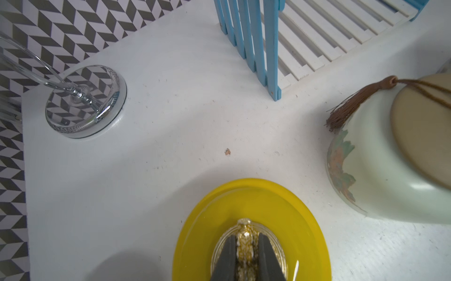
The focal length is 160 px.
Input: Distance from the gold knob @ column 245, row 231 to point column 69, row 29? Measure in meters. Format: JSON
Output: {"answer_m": 0.510}
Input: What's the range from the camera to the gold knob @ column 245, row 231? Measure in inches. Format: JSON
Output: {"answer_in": 3.5}
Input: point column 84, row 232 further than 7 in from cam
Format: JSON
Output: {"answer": true}
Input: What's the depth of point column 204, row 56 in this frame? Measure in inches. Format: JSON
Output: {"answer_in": 12.6}
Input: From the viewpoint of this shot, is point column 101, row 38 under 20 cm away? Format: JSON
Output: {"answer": false}
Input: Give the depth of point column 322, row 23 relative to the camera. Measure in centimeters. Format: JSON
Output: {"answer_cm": 28.8}
